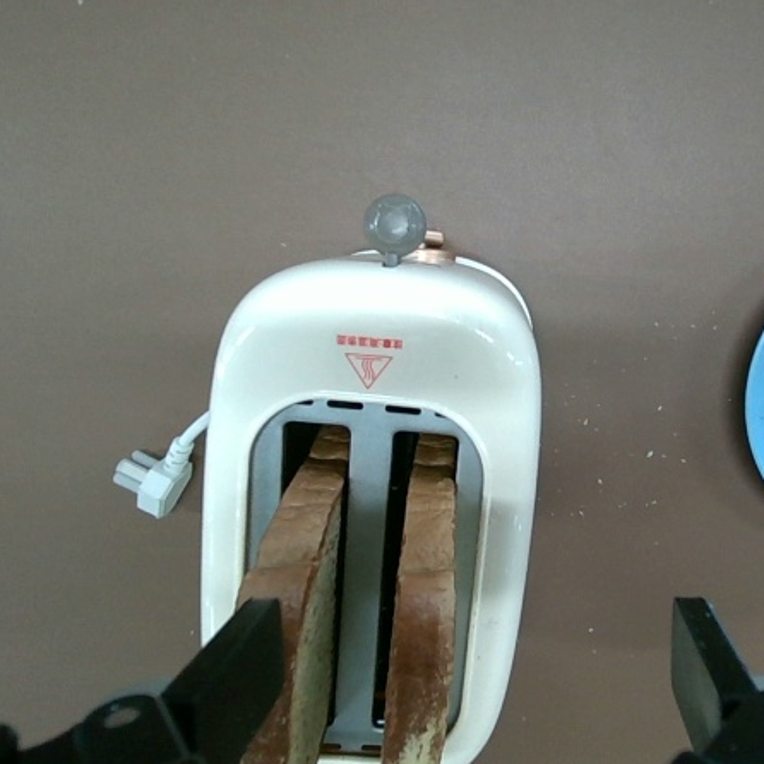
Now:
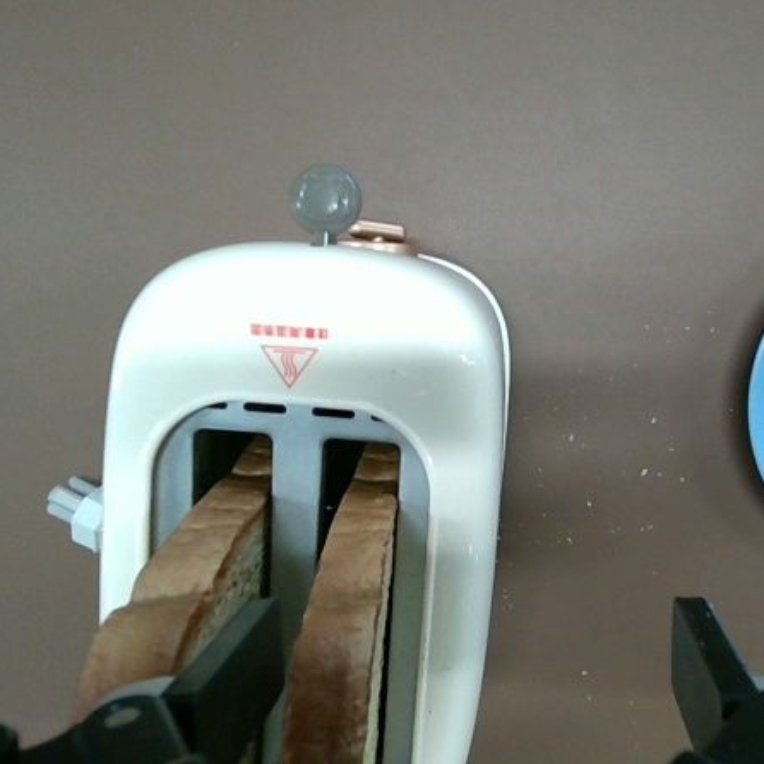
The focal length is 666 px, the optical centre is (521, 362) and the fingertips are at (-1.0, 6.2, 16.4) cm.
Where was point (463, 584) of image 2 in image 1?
[507, 554]
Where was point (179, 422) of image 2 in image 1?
[272, 416]
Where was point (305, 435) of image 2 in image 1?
[379, 428]
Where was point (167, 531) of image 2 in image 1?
[264, 507]
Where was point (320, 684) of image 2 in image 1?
[418, 631]
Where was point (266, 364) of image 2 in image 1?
[349, 368]
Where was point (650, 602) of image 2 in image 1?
[651, 569]
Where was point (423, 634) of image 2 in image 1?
[475, 594]
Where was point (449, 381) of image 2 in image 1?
[502, 384]
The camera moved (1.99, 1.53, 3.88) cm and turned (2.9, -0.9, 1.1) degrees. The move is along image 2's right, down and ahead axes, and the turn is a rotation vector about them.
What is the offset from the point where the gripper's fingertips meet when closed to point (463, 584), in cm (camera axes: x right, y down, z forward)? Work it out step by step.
Match in image 1: (507, 554)
Lens distortion: small
Corrected for the turn = (507, 554) rotated by (-2.9, 0.9, -1.1) degrees = (521, 591)
Shift in x = 521 - 463 = 58 px
Pixels from centre = 521 - 521 = 0 px
Depth = (focal length * move right - pixels from centre * move ahead) / shift = (666 * 1.99 - 0 * 3.88) / 58 = (1325.34 - 0) / 58 = 1325.34 / 58 = 22.9 cm
Right of the camera = (x - centre x) * depth / focal length = (463 - 521) * 22.9 / 666 = -2.0 cm
Down from the camera = (y - centre y) * depth / focal length = (584 - 362) * 22.9 / 666 = 7.6 cm
From the fingertips = (right, down, depth) - fingertips = (-2.0, 7.6, 22.9) - (-1.0, 6.2, 16.4) = (-1.0, 1.4, 6.5) cm
If I closed now, would that point be between the fingertips? no
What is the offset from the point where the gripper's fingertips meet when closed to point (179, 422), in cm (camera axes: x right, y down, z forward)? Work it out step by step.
Match in image 1: (272, 416)
Lens distortion: small
Corrected for the turn = (272, 416) rotated by (-2.9, 0.9, -1.1) degrees = (284, 454)
Shift in x = 284 - 179 = 105 px
Pixels from centre = 284 - 521 = -237 px
Depth = (focal length * move right - pixels from centre * move ahead) / shift = (666 * 1.99 - (-237) * 3.88) / 105 = (1325.34 - (-919.56)) / 105 = 2244.9 / 105 = 21.4 cm
Right of the camera = (x - centre x) * depth / focal length = (179 - 521) * 21.4 / 666 = -11.0 cm
Down from the camera = (y - centre y) * depth / focal length = (422 - 362) * 21.4 / 666 = 1.9 cm
From the fingertips = (right, down, depth) - fingertips = (-11.0, 1.9, 21.4) - (-1.0, 6.2, 16.4) = (-10.0, -4.3, 5.0) cm
If I closed now, would that point be between the fingertips? no
